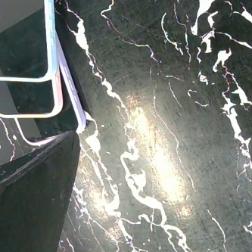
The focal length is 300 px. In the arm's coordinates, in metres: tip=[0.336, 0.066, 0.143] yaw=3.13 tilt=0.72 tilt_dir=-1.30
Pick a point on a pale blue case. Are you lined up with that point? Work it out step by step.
Pale blue case: at (48, 7)
Going straight down, the gripper lands at: (200, 95)
Gap right in the picture ~ -0.125 m
Gap up in the picture ~ 0.080 m
Picture right, in the arm's axes = (cos(yaw), sin(yaw)) = (cos(3.13), sin(3.13)) = (-1.000, 0.012)
Picture up, in the arm's axes = (-sin(yaw), cos(yaw)) = (-0.012, -1.000)
Move = gap right * picture right + gap up * picture up = -0.125 * (-1.000, 0.012) + 0.080 * (-0.012, -1.000) = (0.124, -0.082) m
New position = tip + move = (0.336, 0.066) + (0.124, -0.082) = (0.460, -0.016) m
Length of the move = sqrt(0.124**2 + (-0.082)**2) = 0.149 m
Lined up (within 0.02 m)? 0.149 >= 0.02, so no
